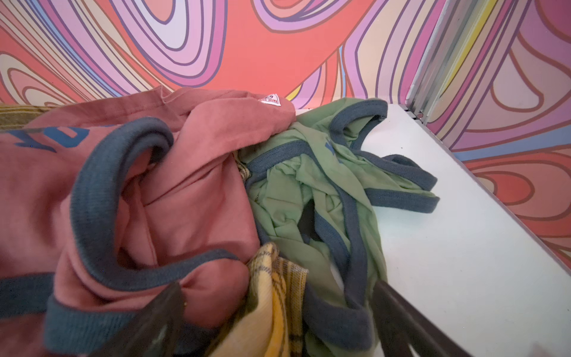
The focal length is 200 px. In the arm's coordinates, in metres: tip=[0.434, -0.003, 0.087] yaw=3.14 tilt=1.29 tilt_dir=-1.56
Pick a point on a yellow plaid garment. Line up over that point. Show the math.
Yellow plaid garment: pixel (262, 330)
Where the gripper would land: (272, 304)
Gap right in the image ≈ -0.005 m
Gap up in the image ≈ -0.011 m
Image right, in the arm's axes = (cos(yaw), sin(yaw)) = (cos(3.14), sin(3.14)) = (-1.000, 0.002)
Image up, in the arm's axes = (-sin(yaw), cos(yaw)) = (-0.002, -1.000)
Move = gap right · image right + gap up · image up = -0.005 · (-1.000, 0.002) + (-0.011) · (-0.002, -1.000) = (0.005, 0.011) m
Target = tip + move = (0.434, -0.003) + (0.005, 0.011) = (0.439, 0.008) m
Length of the move = √(0.005² + 0.011²) = 0.012 m
Lined up before the move (within 0.02 m)? 0.012 < 0.02, so yes
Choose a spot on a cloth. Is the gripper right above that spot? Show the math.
Cloth: pixel (151, 220)
Where the gripper would land: (272, 304)
Gap right in the image ≈ -0.075 m
Gap up in the image ≈ 0.041 m
Image right, in the arm's axes = (cos(yaw), sin(yaw)) = (cos(3.14), sin(3.14)) = (-1.000, 0.002)
Image up, in the arm's axes = (-sin(yaw), cos(yaw)) = (-0.002, -1.000)
Move = gap right · image right + gap up · image up = -0.075 · (-1.000, 0.002) + 0.041 · (-0.002, -1.000) = (0.075, -0.041) m
Target = tip + move = (0.434, -0.003) + (0.075, -0.041) = (0.509, -0.044) m
Length of the move = √(0.075² + (-0.041)²) = 0.085 m
Lined up (within 0.02 m)? 0.085 ≥ 0.02, so no
